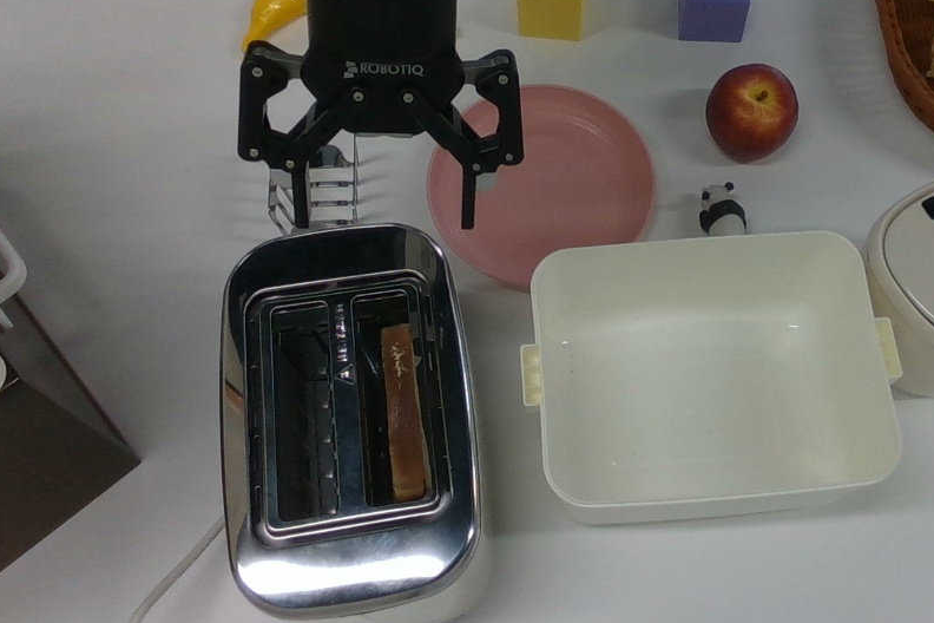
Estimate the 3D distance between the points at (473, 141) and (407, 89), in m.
0.061
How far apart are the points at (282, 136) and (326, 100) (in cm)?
4.3
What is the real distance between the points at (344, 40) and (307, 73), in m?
0.043
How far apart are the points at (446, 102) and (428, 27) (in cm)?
5.5
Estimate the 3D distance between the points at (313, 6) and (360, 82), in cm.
4.8
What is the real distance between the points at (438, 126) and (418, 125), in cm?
1.2
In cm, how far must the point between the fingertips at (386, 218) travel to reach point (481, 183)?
6.1
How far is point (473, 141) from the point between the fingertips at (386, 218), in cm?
6.9
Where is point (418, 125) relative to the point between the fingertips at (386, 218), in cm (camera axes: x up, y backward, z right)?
4.9, 4.4, 2.6
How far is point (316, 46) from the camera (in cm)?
52.1
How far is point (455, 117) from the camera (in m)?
0.577
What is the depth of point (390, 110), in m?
0.554
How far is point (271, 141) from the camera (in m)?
0.564
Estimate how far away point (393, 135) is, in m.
0.567
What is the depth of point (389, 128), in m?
0.561
